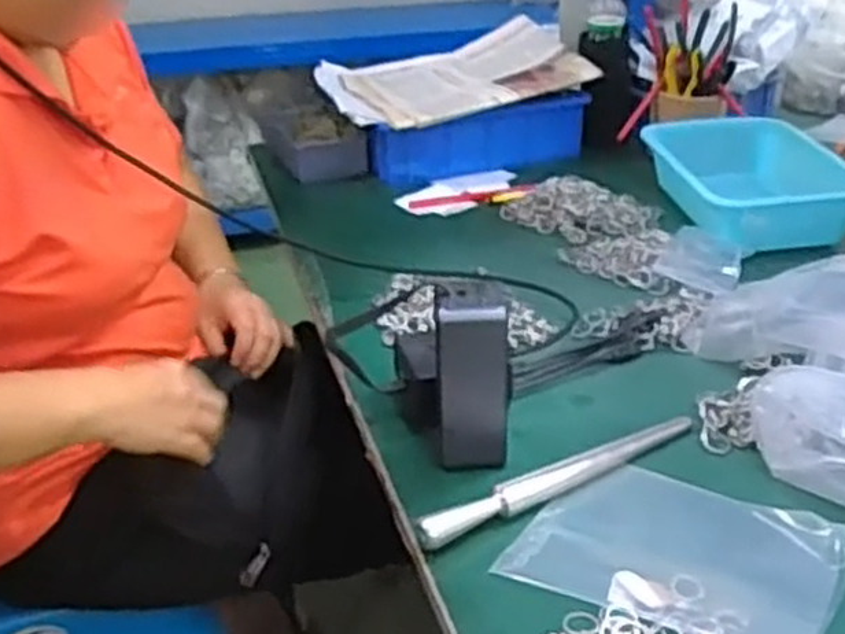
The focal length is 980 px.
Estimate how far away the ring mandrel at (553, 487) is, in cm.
69.0
